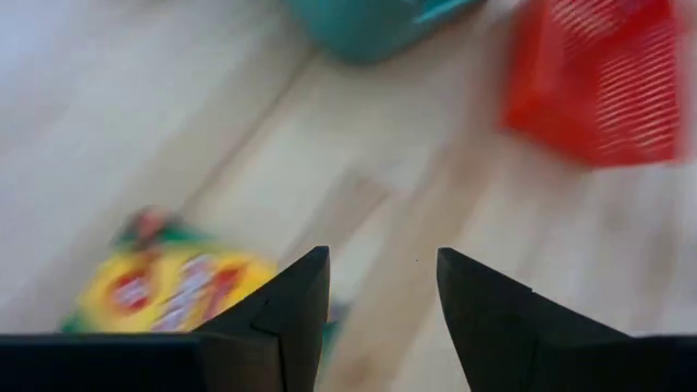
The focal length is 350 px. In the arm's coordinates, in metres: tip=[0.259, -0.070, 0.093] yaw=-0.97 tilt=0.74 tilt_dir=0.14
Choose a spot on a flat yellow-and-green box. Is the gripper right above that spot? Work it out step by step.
Flat yellow-and-green box: at (163, 291)
Going straight down, the gripper lands at: (308, 279)
Gap right in the picture: about -0.069 m
Gap up in the picture: about -0.007 m
Picture right, in the arm's axes = (cos(yaw), sin(yaw)) = (cos(-0.97), sin(-0.97)) = (0.565, -0.825)
Picture up, in the arm's axes = (-sin(yaw), cos(yaw)) = (0.825, 0.565)
Move = gap right * picture right + gap up * picture up = -0.069 * (0.565, -0.825) + (-0.007) * (0.825, 0.565) = (-0.045, 0.053) m
Target = tip + move = (0.259, -0.070) + (-0.045, 0.053) = (0.214, -0.017) m
Distance to move = sqrt((-0.045)^2 + 0.053^2) = 0.070 m
Lined up (within 0.02 m)? 0.070 >= 0.02, so no
